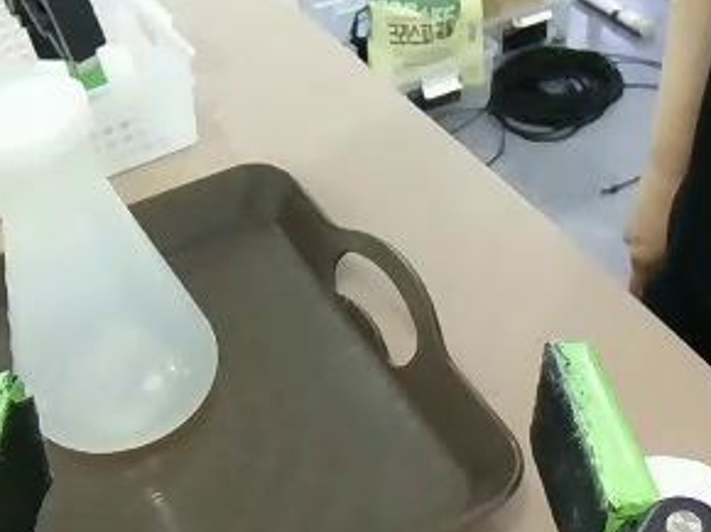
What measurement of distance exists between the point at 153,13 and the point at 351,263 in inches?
10.90

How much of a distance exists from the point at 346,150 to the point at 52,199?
292mm

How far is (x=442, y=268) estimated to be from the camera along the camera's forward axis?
0.502 meters

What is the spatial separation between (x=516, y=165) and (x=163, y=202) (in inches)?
61.79

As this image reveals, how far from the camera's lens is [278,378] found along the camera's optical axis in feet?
1.470

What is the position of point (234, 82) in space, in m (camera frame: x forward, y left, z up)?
(0.686, 0.095, 0.145)

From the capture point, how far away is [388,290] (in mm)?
477

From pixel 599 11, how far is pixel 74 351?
8.237 ft

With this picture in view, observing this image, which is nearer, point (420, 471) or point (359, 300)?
point (420, 471)

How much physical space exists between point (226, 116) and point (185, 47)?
0.265 ft

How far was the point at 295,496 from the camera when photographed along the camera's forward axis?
394 mm

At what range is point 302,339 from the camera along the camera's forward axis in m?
0.468

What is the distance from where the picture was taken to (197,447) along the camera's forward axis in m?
0.420

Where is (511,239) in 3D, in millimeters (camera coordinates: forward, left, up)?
(516, -91, 15)

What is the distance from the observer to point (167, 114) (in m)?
0.592

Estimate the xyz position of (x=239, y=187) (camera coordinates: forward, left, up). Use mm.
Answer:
(539, 71, 48)

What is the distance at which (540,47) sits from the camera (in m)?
2.202

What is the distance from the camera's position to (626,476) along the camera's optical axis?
0.345 feet

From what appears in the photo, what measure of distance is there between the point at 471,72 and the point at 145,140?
1611 millimetres

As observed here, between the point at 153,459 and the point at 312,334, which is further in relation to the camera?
the point at 312,334
